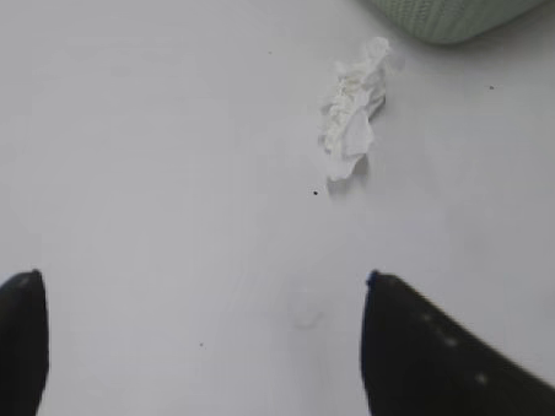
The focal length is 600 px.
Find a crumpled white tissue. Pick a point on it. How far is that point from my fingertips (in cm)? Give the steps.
Where the fingertips would meet: at (203, 320), depth ≈ 12.0 cm
Crumpled white tissue: at (351, 103), depth ≈ 37.8 cm
Ahead = object depth - fingertip depth = 37.8 - 12.0 = 25.8 cm
Right of the fingertips ≈ 9.7 cm
Down from the fingertips ≈ -6.6 cm
Total distance = sqrt(ahead^2 + right^2 + down^2) = sqrt(25.8^2 + 9.7^2 + (-6.6)^2) = 28.3 cm
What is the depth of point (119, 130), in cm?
40.1
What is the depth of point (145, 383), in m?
0.322
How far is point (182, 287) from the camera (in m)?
0.347
